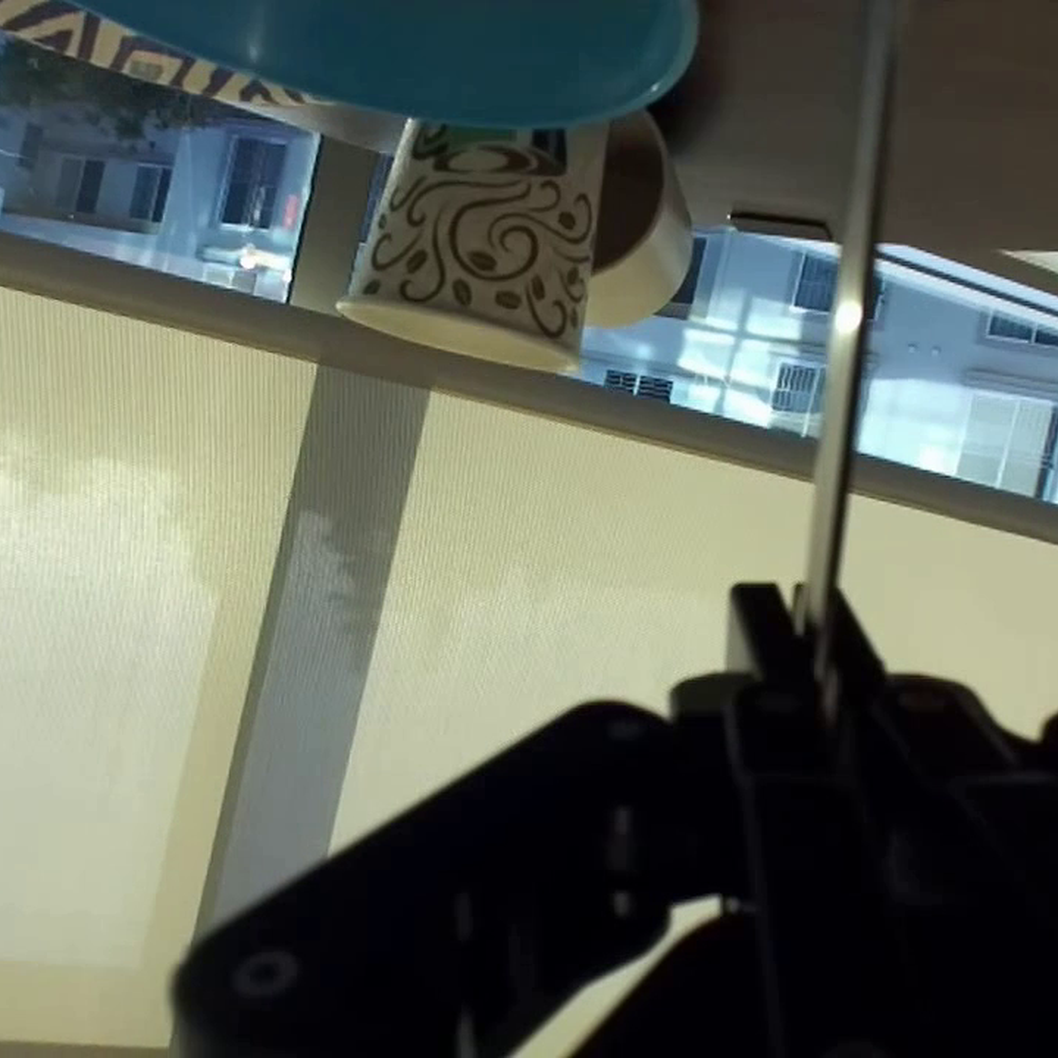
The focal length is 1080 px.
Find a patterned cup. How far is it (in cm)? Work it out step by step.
Location: (470, 276)
Endpoints: (375, 218), (593, 250)
Size in pixels = √((593 − 375)² + (250 − 218)²) = 220 px
Physical size ≈ 7.1 cm
Depth = focal length × physical size ÷ size in pixels = 1080 × 7.1 ÷ 220 = 34.9 cm
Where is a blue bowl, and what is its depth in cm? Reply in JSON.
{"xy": [510, 63], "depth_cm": 26.7}
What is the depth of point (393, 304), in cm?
33.6
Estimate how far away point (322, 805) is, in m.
0.89
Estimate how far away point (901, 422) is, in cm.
120.7
